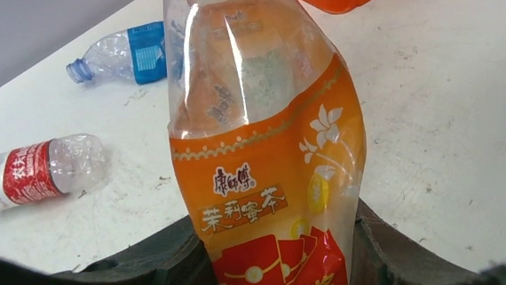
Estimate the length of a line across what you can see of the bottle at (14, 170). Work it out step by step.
Physical size ≈ 6.0 cm
Opposite edges: (10, 152), (22, 204)
Apparent size = √((22 - 10)² + (204 - 152)²) = 53 px
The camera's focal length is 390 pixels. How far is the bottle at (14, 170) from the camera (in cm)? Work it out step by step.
Depth = focal length · physical size / apparent size = 390 · 6.0 / 53 = 44.2 cm
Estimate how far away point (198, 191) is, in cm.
8.9
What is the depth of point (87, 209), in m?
0.429
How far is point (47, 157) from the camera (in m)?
0.414
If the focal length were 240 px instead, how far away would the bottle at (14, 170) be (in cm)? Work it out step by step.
Depth = focal length · physical size / apparent size = 240 · 6.0 / 53 = 27.2 cm
